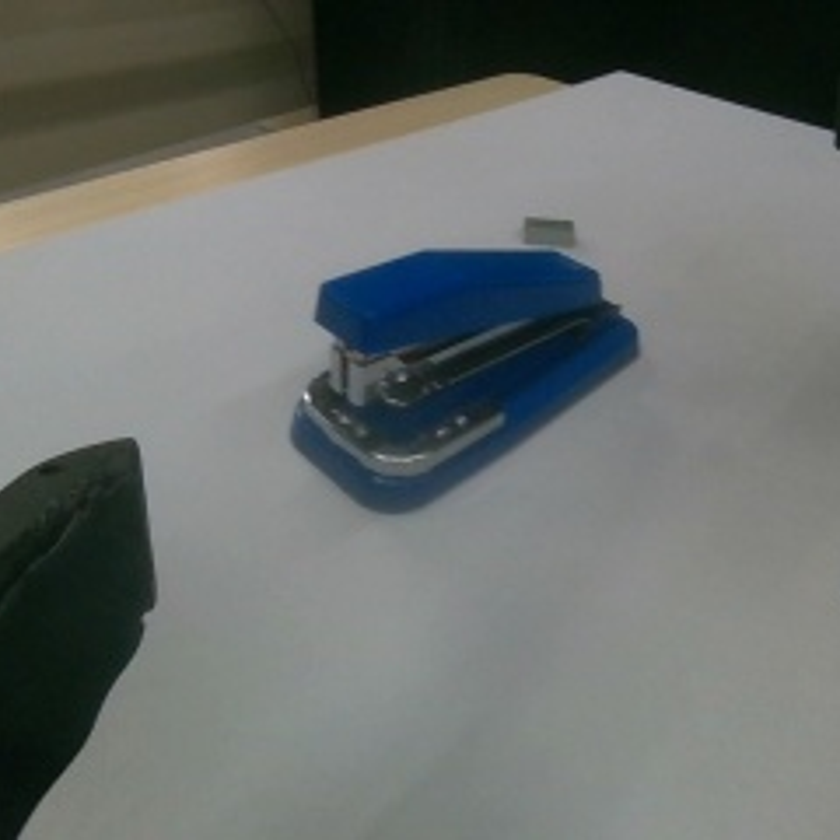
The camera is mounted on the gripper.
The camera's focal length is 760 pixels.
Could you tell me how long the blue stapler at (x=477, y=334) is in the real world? about 0.114m
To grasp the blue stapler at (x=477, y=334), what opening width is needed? about 0.068m
